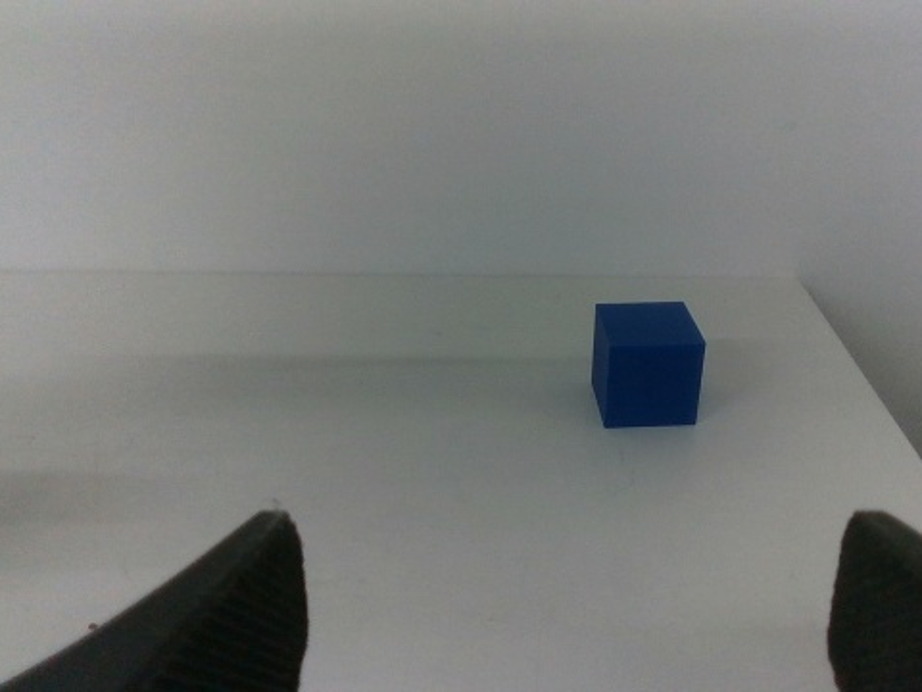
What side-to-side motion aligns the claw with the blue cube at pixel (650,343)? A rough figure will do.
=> 57 mm right, approximately.
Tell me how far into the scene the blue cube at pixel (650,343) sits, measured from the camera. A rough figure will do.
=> About 450 mm from the camera.
